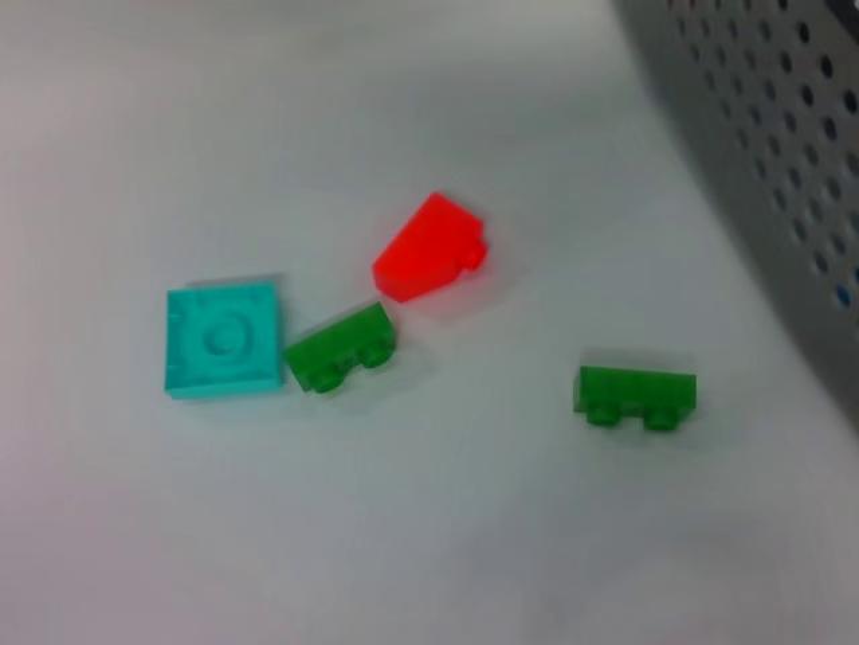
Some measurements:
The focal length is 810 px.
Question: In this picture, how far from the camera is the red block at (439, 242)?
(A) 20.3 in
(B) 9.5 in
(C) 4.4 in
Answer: B

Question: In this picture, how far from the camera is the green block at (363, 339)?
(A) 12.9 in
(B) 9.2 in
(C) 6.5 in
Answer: B

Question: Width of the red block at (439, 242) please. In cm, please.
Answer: 2.1 cm

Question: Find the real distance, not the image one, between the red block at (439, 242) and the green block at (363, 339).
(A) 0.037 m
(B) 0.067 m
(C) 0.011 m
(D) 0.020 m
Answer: A

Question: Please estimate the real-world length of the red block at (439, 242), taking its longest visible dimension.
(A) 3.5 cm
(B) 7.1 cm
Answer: A

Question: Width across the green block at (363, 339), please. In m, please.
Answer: 0.014 m

